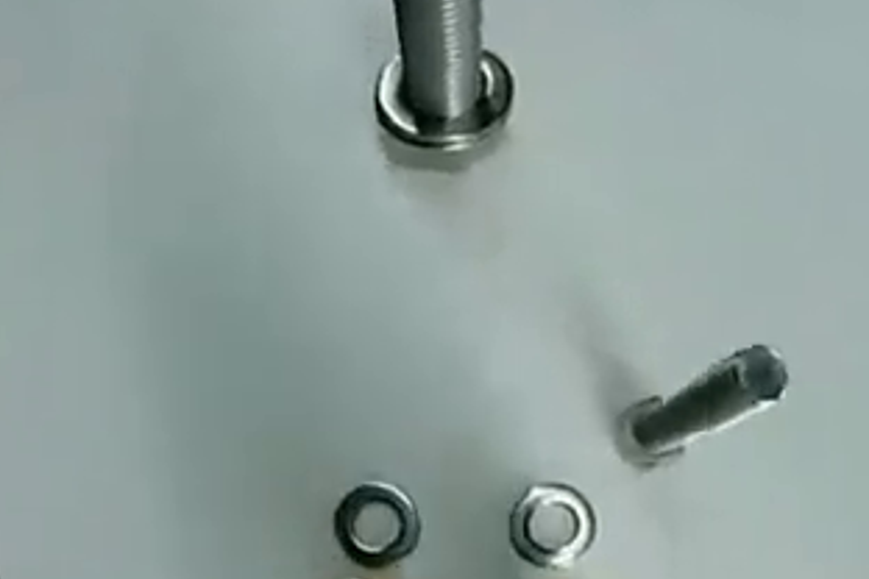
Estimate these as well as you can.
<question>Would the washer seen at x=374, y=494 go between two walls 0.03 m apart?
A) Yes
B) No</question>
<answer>A) Yes</answer>
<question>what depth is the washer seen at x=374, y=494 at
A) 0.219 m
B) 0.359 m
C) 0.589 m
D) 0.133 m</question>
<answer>D) 0.133 m</answer>
